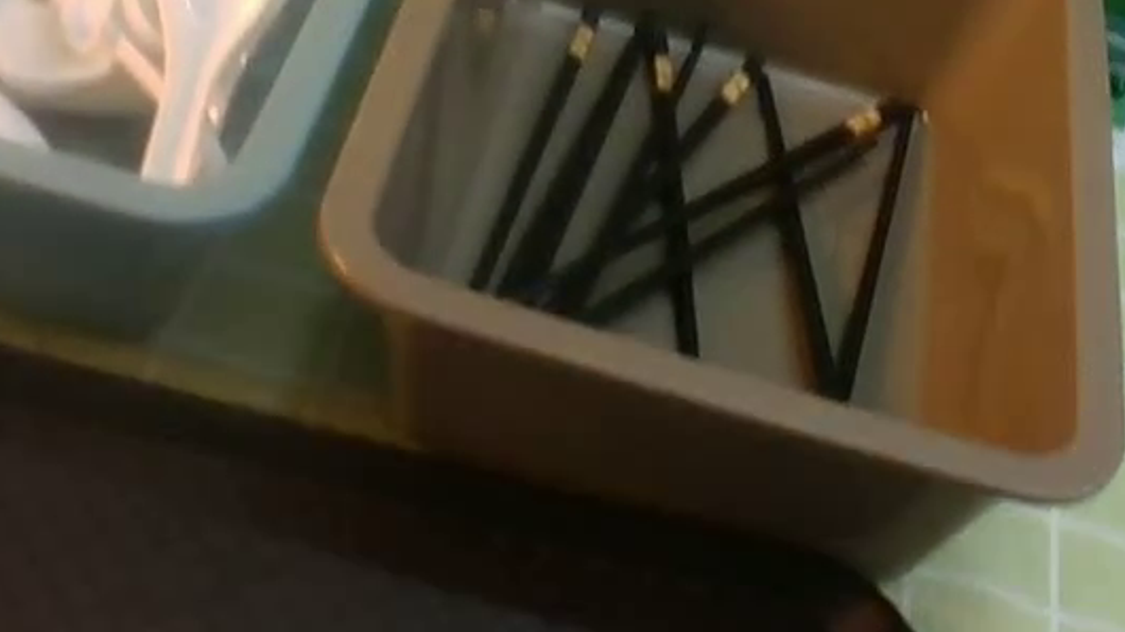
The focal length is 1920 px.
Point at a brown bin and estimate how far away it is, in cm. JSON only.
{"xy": [739, 429], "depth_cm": 51.5}
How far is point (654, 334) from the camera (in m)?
0.640
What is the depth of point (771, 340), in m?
0.653
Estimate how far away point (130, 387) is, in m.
0.558
